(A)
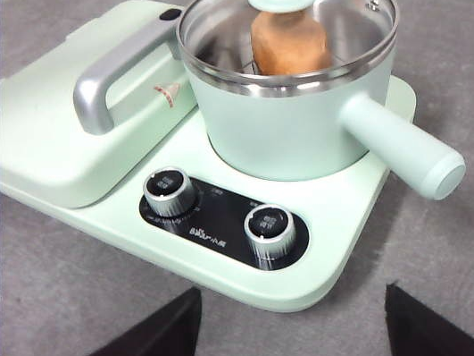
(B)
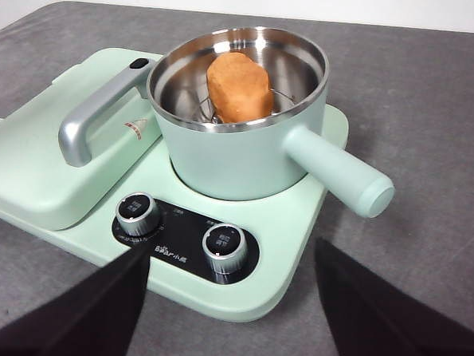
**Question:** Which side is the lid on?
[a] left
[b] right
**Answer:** [a]

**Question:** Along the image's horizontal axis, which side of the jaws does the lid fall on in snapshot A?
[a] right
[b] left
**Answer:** [a]

